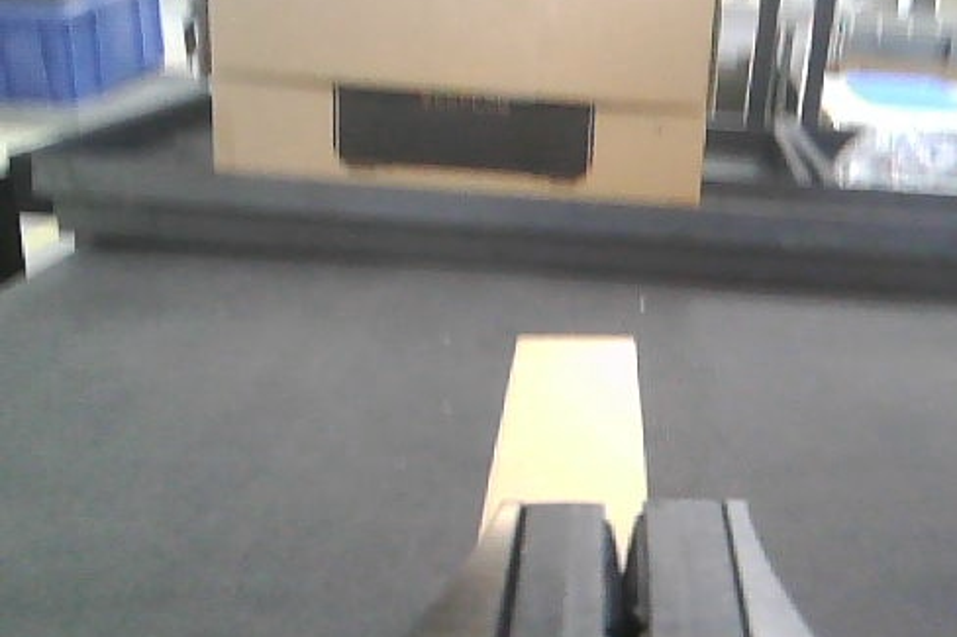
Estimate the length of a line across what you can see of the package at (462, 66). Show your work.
True span: about 46.2 cm
Edges: (215, 49), (708, 84)
Span in the image = sqrt((708 - 215)^2 + (84 - 49)^2) = 494 px
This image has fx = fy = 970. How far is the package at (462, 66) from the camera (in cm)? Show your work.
Distance from the camera = focal length * true span / span in the image = 970 * 46.2 / 494 = 90.7 cm
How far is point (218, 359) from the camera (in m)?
0.737
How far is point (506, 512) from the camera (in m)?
0.111
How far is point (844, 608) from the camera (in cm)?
51.5
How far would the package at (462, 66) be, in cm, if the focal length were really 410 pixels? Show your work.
Distance from the camera = focal length * true span / span in the image = 410 * 46.2 / 494 = 38.3 cm
